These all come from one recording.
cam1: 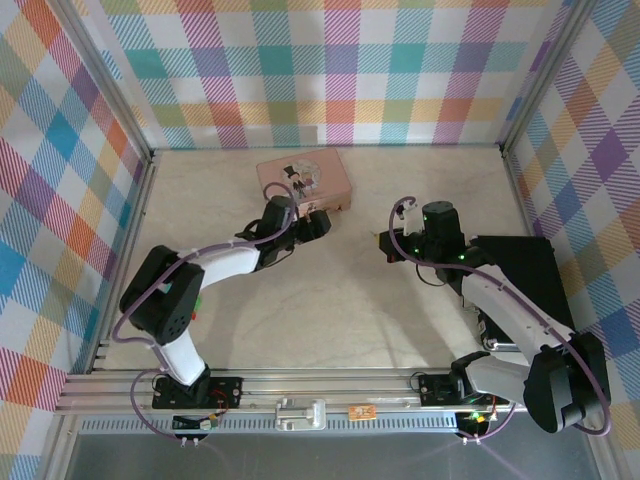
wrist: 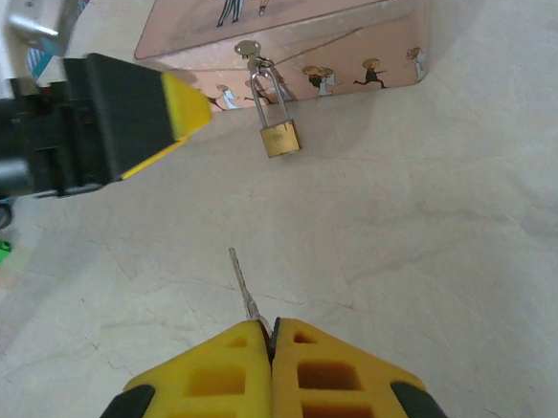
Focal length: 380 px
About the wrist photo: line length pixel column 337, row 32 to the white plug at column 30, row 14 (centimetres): 18.8
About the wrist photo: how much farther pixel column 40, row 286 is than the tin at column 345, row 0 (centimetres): 15.4
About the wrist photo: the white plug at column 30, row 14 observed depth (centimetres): 19.4
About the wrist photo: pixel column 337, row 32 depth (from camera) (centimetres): 26.0
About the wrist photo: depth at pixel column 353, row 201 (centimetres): 28.5
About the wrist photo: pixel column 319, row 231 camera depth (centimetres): 28.7
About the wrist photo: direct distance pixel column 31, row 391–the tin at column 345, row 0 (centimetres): 43.1
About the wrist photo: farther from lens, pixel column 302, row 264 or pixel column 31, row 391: pixel column 31, row 391
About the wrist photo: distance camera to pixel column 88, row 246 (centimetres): 39.2
